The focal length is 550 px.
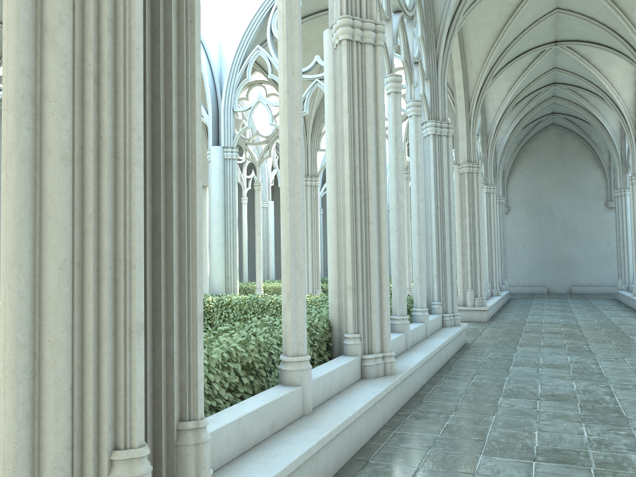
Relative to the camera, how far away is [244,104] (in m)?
20.4

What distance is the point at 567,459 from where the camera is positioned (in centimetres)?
416

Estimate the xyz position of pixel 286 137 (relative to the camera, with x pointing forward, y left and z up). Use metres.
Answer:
(4.32, 0.25, 0.79)

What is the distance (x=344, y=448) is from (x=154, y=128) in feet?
9.20

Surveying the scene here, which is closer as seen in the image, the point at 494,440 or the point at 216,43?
the point at 494,440

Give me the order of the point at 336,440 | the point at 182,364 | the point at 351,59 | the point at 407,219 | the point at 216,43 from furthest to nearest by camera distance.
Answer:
the point at 407,219, the point at 216,43, the point at 351,59, the point at 336,440, the point at 182,364

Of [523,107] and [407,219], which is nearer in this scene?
[407,219]

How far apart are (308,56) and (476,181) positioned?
18.5ft

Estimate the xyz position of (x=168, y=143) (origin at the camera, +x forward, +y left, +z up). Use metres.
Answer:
(2.56, 0.70, 0.44)

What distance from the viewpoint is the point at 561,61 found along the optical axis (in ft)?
56.6

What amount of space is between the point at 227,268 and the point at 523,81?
11.4 meters

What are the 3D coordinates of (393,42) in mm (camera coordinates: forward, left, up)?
(7613, -1043, 2709)

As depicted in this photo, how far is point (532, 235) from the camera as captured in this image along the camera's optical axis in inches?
1008

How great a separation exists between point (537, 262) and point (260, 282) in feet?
48.5

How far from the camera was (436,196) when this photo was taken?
391 inches

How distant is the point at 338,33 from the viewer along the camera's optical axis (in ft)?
18.7

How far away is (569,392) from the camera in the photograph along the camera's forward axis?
6251mm

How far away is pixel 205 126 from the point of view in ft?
56.8

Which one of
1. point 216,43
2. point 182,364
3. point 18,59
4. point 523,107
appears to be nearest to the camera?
point 18,59

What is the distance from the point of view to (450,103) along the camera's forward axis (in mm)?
14674

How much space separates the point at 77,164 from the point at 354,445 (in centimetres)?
320

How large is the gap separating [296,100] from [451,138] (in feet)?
20.8

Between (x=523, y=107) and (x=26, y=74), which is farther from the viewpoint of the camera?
(x=523, y=107)
